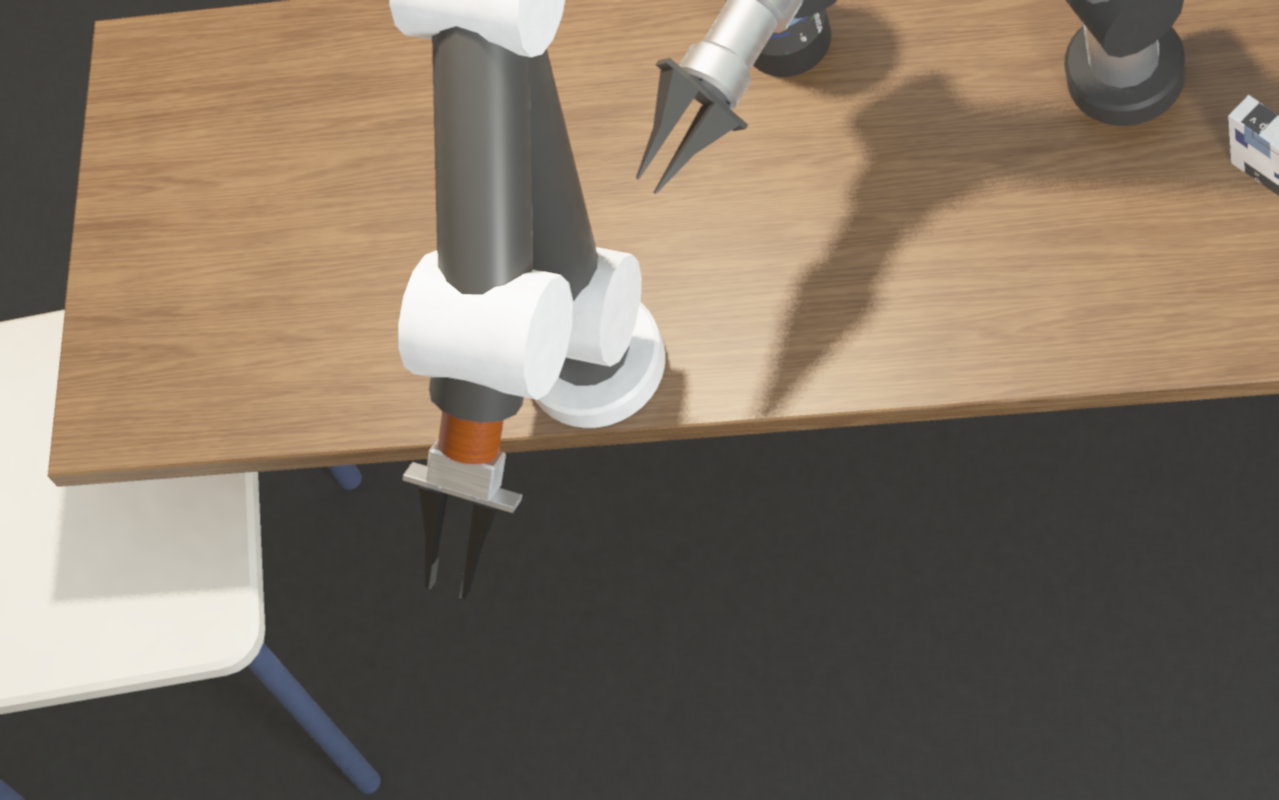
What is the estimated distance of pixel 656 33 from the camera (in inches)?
118.99

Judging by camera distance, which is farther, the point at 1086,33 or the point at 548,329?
the point at 1086,33

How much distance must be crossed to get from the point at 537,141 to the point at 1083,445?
110.1cm

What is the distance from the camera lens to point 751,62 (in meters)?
2.661

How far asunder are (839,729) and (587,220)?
891 mm

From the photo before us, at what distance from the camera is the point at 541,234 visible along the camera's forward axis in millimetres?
2619

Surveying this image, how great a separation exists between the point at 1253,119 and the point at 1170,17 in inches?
4.68

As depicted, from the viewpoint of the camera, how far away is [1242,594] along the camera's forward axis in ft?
10.851

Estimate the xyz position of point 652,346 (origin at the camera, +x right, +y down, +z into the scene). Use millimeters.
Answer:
(13, -50, 2831)

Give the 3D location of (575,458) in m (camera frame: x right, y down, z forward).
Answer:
(-0.075, 0.068, 3.545)

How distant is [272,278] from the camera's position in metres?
2.991

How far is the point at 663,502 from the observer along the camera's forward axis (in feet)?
11.473

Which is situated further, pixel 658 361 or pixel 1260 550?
pixel 1260 550

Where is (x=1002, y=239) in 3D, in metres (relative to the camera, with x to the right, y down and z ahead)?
(0.340, -0.150, 2.844)

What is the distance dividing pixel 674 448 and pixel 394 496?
0.338 meters

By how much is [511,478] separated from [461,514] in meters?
0.072

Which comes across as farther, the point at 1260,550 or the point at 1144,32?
the point at 1260,550

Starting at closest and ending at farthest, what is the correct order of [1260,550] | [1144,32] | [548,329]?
[548,329], [1144,32], [1260,550]

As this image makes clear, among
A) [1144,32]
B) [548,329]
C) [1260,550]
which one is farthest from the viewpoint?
[1260,550]

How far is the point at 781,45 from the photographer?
2918mm

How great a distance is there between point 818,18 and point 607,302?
0.411m

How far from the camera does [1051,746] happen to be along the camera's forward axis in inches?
129.03

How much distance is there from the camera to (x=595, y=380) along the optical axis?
281.9 cm
